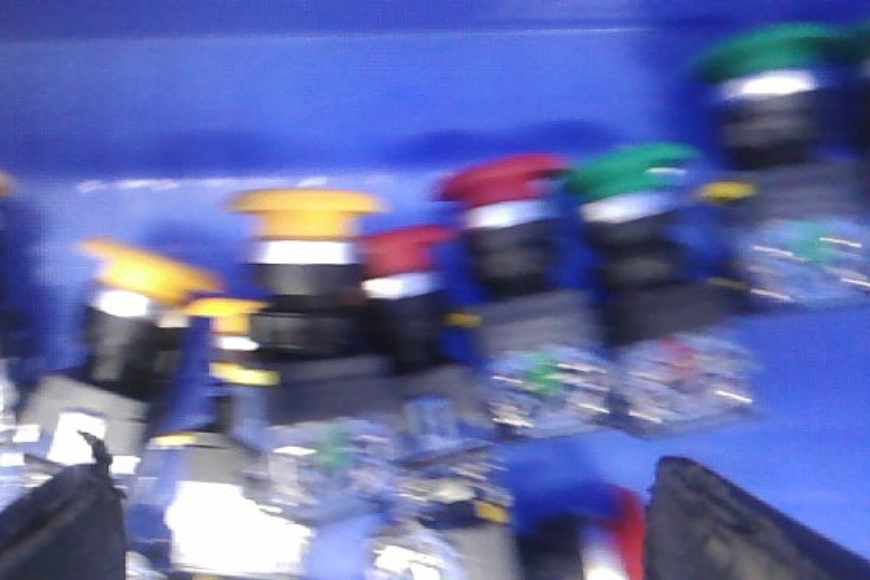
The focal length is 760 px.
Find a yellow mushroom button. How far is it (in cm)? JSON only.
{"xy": [292, 213], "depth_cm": 17.7}
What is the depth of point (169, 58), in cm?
23.9
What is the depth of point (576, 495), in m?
0.23
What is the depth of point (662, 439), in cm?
23.5
